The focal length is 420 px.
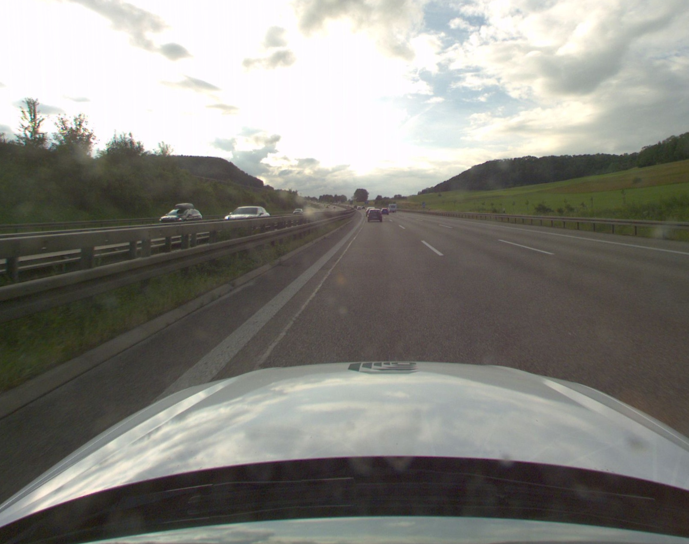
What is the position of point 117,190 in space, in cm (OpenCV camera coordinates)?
(-2308, -845, 4383)

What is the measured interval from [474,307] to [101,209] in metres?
43.8

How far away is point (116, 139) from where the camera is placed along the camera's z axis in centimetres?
5197

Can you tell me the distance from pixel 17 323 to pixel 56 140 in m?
51.8

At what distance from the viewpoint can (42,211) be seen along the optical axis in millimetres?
34474

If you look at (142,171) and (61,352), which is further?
(142,171)

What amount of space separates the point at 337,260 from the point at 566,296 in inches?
272

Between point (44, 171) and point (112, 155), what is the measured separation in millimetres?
15874

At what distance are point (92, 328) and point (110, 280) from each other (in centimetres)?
58

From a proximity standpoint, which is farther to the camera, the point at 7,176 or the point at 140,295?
the point at 7,176

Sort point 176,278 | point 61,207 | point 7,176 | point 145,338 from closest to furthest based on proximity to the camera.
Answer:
point 145,338 → point 176,278 → point 7,176 → point 61,207

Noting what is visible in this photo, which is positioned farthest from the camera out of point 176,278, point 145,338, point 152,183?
point 152,183

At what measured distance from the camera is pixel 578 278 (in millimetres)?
8302

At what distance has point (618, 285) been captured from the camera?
297 inches

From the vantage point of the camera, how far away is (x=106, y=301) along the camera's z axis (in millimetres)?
6049

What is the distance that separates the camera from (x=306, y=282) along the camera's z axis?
878 centimetres

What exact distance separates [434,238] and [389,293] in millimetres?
12639

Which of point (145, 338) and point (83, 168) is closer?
point (145, 338)

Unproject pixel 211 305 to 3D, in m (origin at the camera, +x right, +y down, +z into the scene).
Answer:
(-2.04, 0.48, 6.86)

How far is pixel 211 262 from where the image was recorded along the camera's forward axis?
9.64m

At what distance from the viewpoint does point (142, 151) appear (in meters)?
55.0

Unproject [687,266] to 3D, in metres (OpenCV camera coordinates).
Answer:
(8.16, -0.09, 9.35)

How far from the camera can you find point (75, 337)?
4814 mm
